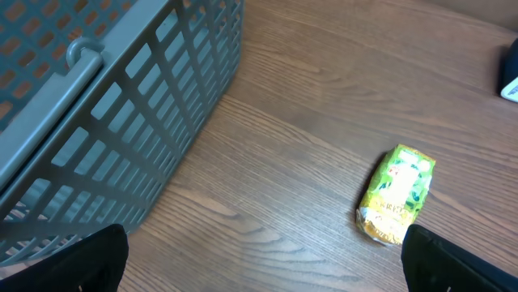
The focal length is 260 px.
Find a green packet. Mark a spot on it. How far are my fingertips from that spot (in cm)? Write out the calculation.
Where the fingertips would meet: pixel (257, 240), depth ≈ 9.5 cm
Green packet: pixel (392, 201), depth ≈ 34.6 cm
Ahead = object depth - fingertip depth = 34.6 - 9.5 = 25.1 cm
Right of the fingertips ≈ 17.6 cm
Down from the fingertips ≈ 3.9 cm
Straight-line distance = √(ahead² + right² + down²) = √(25.1² + 17.6² + 3.9²) = 30.9 cm
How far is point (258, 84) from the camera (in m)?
0.45
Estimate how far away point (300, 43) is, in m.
0.48
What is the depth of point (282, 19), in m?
0.50
